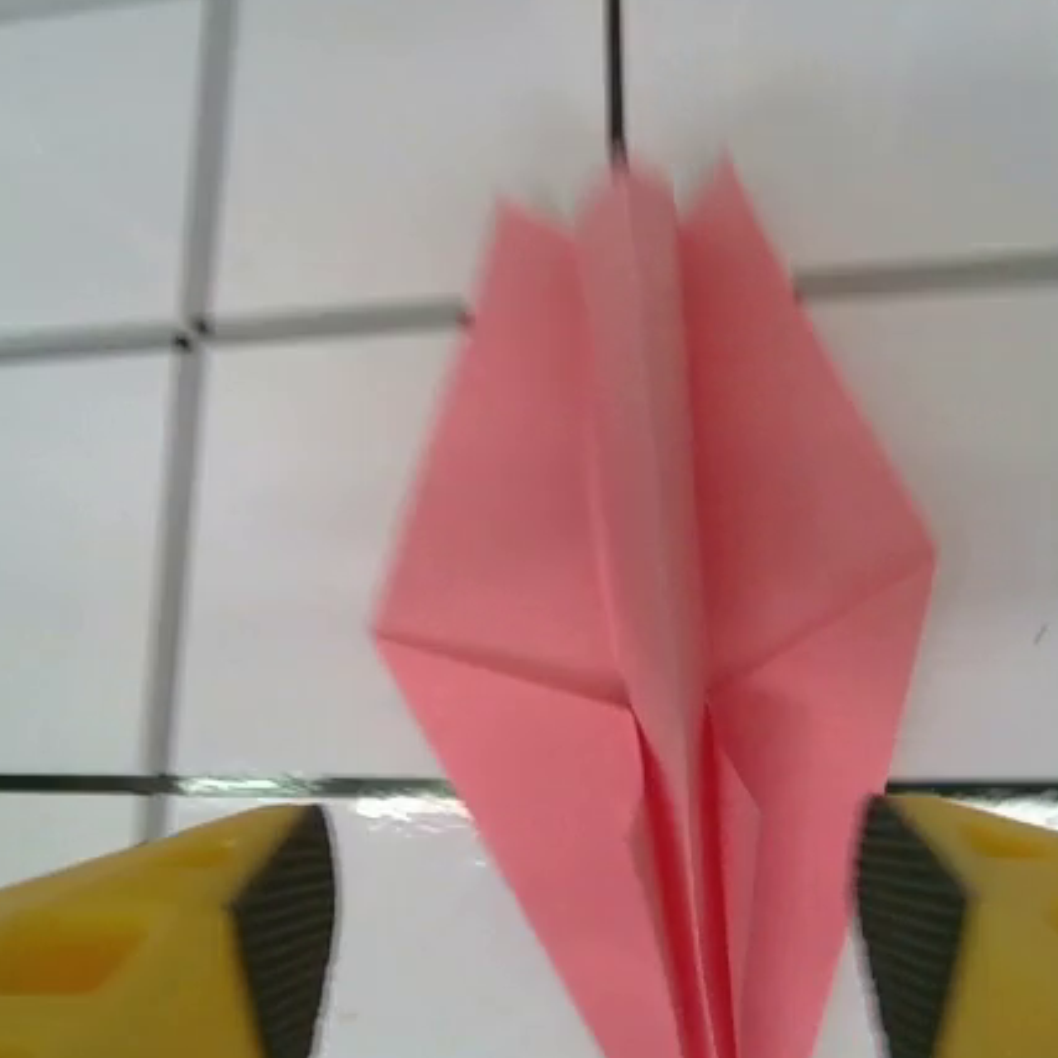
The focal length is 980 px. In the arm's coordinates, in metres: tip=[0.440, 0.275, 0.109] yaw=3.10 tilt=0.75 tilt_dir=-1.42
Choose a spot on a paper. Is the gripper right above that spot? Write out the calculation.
Paper: at (655, 603)
Spot straight below the gripper: (682, 809)
Error right in the image ≈ -0.003 m
Error up in the image ≈ 0.038 m
Image right, in the arm's axes = (cos(yaw), sin(yaw)) = (cos(3.10), sin(3.10)) = (-0.999, 0.042)
Image up, in the arm's axes = (-sin(yaw), cos(yaw)) = (-0.042, -0.999)
Move = error right × image right + error up × image up = -0.003 × (-0.999, 0.042) + 0.038 × (-0.042, -0.999) = (0.001, -0.038) m
Target = tip + move = (0.440, 0.275) + (0.001, -0.038) = (0.441, 0.237) m
Distance to move = √(0.001² + (-0.038)²) = 0.038 m
Lined up (within 0.02 m)? 0.038 ≥ 0.02, so no
